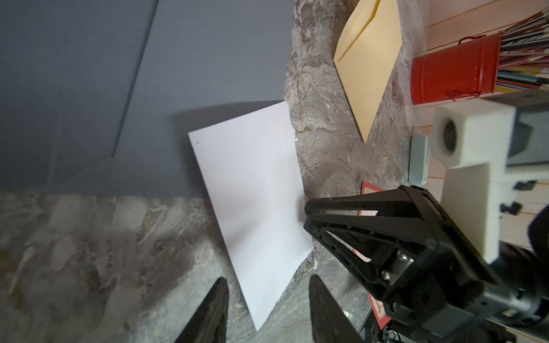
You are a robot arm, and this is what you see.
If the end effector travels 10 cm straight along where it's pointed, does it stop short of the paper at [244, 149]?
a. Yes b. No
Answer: b.
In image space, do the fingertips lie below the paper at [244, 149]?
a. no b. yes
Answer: b.
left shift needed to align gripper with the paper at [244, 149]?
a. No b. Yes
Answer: b.
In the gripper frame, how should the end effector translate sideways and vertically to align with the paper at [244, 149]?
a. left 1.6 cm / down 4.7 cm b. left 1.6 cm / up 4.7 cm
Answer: b.
